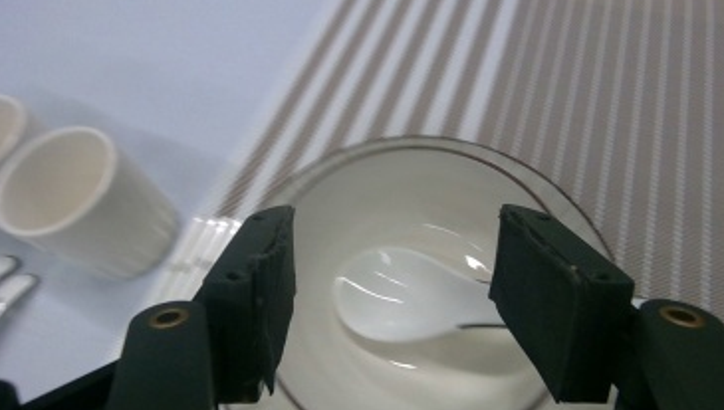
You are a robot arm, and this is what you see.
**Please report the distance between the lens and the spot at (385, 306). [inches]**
7.5

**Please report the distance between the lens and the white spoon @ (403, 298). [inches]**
7.4

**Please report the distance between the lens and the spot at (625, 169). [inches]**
9.8

